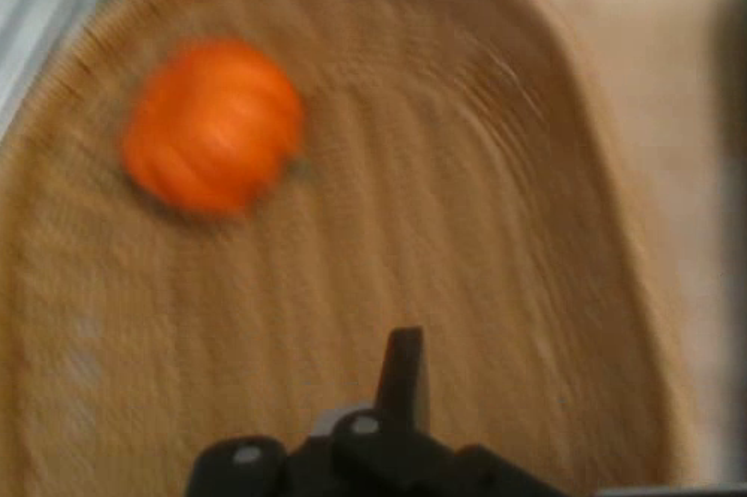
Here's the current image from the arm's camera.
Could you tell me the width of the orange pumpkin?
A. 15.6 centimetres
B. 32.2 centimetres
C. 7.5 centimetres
C. 7.5 centimetres
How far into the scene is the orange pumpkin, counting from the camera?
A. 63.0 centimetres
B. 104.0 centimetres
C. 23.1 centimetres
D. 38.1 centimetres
D. 38.1 centimetres
